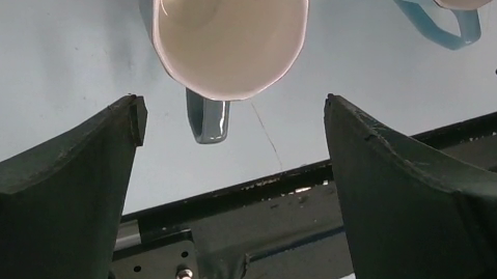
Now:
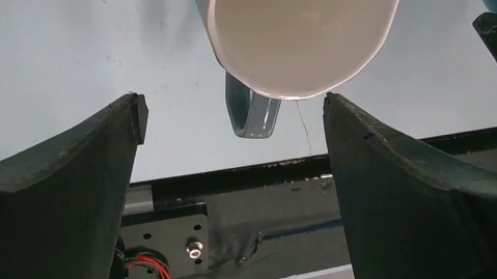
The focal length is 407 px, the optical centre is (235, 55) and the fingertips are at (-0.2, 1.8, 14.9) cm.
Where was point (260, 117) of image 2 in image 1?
[214, 120]
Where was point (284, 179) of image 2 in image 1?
[262, 198]
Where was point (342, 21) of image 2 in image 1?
[272, 33]
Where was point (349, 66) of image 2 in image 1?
[279, 67]
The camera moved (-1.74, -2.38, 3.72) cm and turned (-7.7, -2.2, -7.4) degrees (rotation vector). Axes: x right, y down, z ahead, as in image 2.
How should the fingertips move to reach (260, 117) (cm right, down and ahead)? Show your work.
In image 1: (214, 120)
Lens distortion: small
With the camera's turn undone = (214, 120) rotated by (7.7, 2.2, 7.4) degrees = (225, 63)
Shift in y = 63 − 117 = -54 px
Pixels from centre = 63 − 55 = 8 px
Depth = (focal length × move down − pixels from centre × move ahead) ÷ shift = (407 × (-2.38) − 8 × 3.72) ÷ (-54) = (-968.66 − 29.76) ÷ (-54) = -998.42 ÷ (-54) = 18.5 cm
Right of the camera = (x − centre x) × depth ÷ focal length = (260 − 235) × 18.5 ÷ 407 = 1.1 cm
Down from the camera = (y − centre y) × depth ÷ focal length = (117 − 55) × 18.5 ÷ 407 = 2.8 cm
From the fingertips = (right, down, depth) − fingertips = (1.1, 2.8, 18.5) − (-0.2, 1.8, 14.9) = (1.3, 1.0, 3.6) cm
Would the fingertips close on that exact spot? no
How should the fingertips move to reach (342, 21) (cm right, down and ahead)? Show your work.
In image 1: (272, 33)
Lens distortion: small
With the camera's turn undone = (272, 33) rotated by (7.7, 2.2, 7.4) degrees = (295, -17)
Shift in x = 295 − 342 = -47 px
Pixels from centre = 295 − 235 = 60 px
Depth = (focal length × move right − pixels from centre × move ahead) ÷ shift = (407 × (-1.74) − 60 × 3.72) ÷ (-47) = (-708.18 − 223.2) ÷ (-47) = -931.38 ÷ (-47) = 19.8 cm
Right of the camera = (x − centre x) × depth ÷ focal length = (342 − 235) × 19.8 ÷ 407 = 5.2 cm
Down from the camera = (y − centre y) × depth ÷ focal length = (21 − 55) × 19.8 ÷ 407 = -1.7 cm
From the fingertips = (right, down, depth) − fingertips = (5.2, -1.7, 19.8) − (-0.2, 1.8, 14.9) = (5.4, -3.5, 4.9) cm
Would the fingertips close on that exact spot? no
